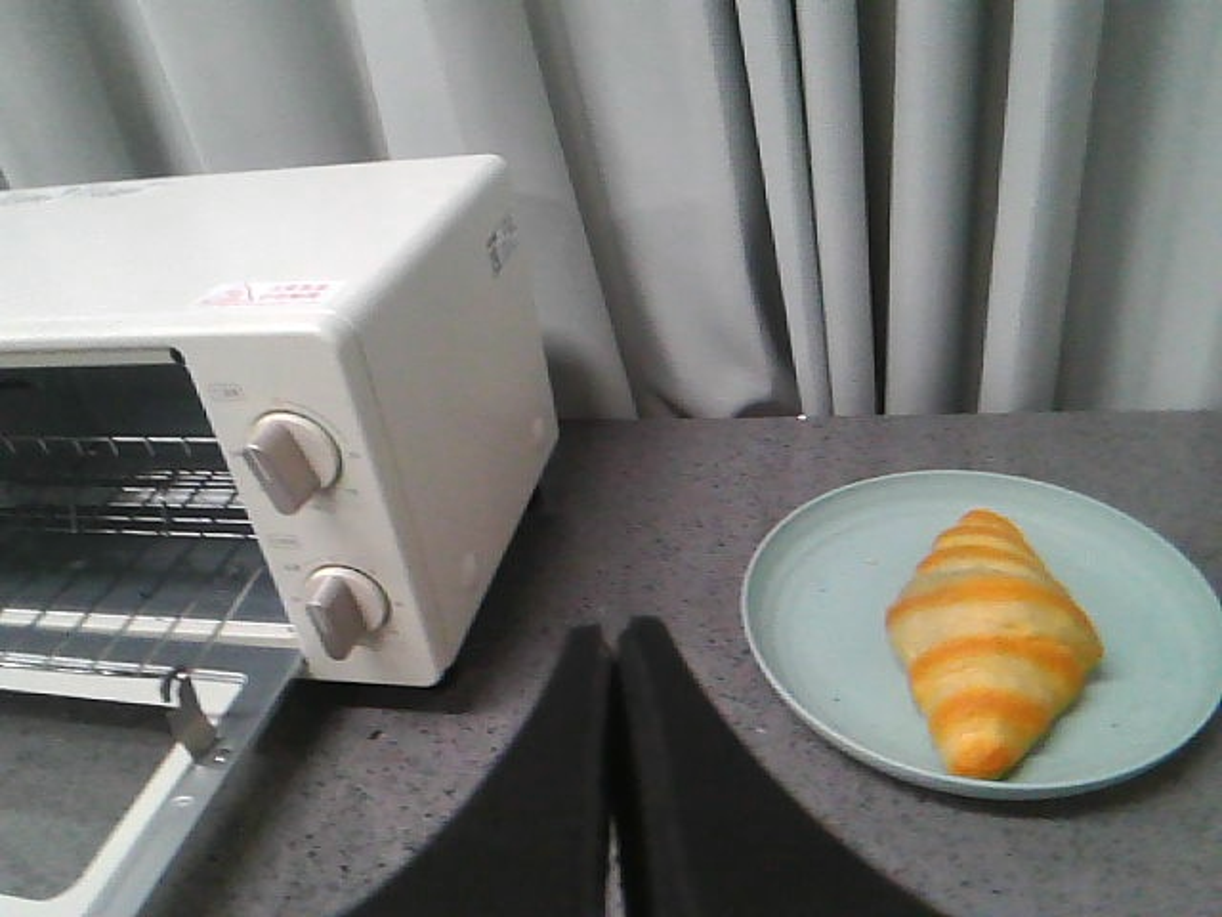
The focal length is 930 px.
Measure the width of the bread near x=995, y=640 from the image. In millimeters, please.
about 76 millimeters
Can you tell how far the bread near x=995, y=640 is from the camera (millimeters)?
about 370 millimeters
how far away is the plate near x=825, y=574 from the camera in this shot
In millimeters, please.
about 472 millimeters
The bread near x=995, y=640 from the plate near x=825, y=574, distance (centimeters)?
about 11.1 centimeters
